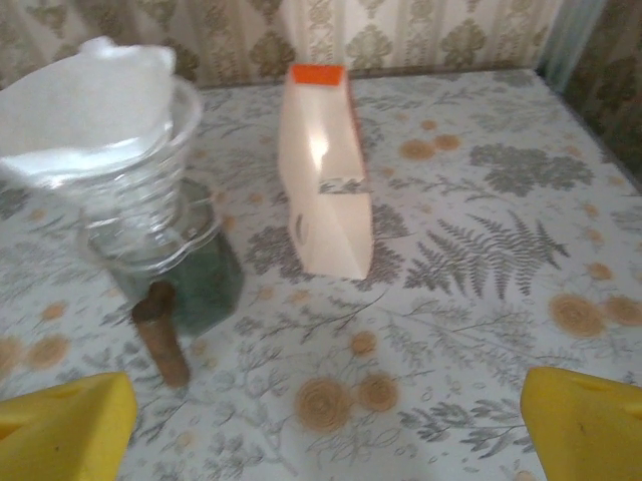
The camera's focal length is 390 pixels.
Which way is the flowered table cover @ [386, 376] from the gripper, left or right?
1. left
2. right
2. right
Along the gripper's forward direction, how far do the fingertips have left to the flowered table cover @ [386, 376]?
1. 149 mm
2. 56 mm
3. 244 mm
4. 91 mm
1. 149 mm
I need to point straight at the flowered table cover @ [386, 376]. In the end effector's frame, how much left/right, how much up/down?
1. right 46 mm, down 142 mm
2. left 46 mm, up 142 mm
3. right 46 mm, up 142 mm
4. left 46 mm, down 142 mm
1. right 46 mm, down 142 mm
